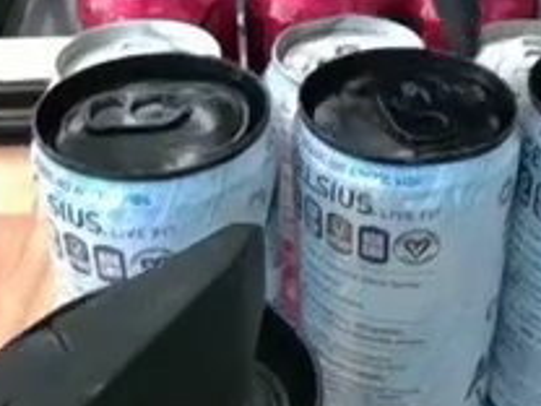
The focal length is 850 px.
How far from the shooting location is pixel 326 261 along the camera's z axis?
213 millimetres

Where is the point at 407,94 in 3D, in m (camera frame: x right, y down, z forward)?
(0.035, -0.027, 0.209)

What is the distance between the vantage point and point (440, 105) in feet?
0.677

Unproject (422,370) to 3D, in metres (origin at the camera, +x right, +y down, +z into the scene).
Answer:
(0.041, 0.044, 0.224)

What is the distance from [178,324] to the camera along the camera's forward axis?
81 mm

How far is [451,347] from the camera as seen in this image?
0.729ft

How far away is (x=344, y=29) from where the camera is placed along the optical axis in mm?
312

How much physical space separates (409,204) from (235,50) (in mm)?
195

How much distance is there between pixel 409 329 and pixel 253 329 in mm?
119

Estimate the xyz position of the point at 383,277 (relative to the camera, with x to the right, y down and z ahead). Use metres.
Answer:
(0.028, 0.018, 0.206)

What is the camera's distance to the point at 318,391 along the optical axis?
138 millimetres

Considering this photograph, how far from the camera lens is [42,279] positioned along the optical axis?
2.009ft

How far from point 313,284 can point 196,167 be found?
5.1 centimetres

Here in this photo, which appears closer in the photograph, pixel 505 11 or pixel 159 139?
pixel 159 139

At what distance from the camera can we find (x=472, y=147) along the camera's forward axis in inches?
7.56

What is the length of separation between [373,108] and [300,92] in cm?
1.9

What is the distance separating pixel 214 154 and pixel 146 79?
1.49 inches

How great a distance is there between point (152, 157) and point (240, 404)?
0.334 feet

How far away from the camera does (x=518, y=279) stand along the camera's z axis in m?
0.231
